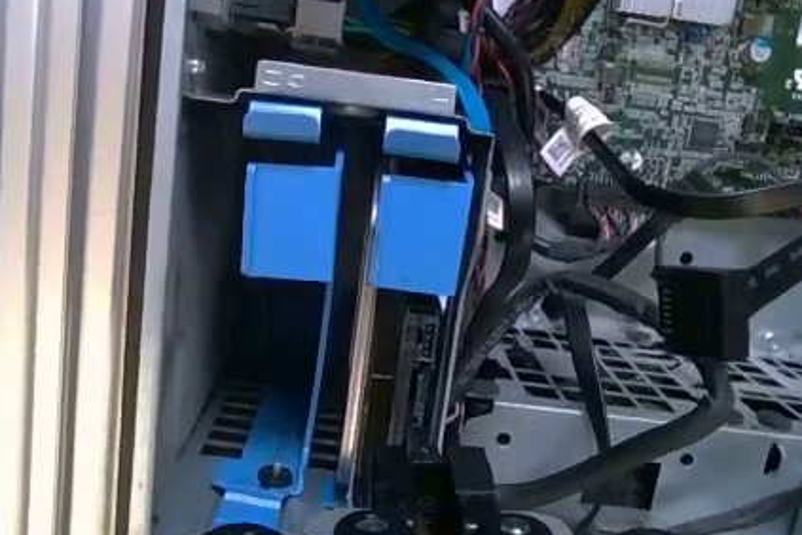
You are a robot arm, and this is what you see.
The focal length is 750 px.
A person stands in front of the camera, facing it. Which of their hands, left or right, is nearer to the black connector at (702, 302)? Left.
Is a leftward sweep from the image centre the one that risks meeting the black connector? No.
